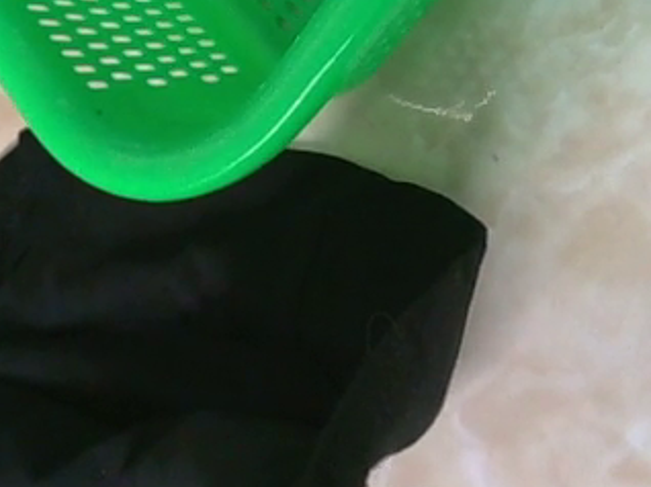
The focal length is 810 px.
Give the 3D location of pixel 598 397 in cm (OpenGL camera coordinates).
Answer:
(8.6, -4.9, -25.6)

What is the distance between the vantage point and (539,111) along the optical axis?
10.30 inches

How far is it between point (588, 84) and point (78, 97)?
0.154 meters

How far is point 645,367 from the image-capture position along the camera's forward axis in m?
0.249

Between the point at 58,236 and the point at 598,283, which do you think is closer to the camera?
the point at 598,283

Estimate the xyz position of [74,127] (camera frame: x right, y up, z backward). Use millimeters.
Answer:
(-72, 33, -231)

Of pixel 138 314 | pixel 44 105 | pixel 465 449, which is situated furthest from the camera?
pixel 138 314

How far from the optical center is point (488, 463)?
275mm

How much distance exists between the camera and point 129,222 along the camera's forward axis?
13.32 inches

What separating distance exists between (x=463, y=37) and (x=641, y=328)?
0.358ft

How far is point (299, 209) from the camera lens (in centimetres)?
30.1

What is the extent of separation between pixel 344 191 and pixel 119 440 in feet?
0.437

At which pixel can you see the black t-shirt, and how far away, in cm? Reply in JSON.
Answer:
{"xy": [156, 379], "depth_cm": 31.8}

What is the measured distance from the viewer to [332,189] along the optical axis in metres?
0.296

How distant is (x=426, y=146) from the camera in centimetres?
28.2

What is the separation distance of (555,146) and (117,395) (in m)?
0.196

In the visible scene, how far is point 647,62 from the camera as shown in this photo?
0.804ft
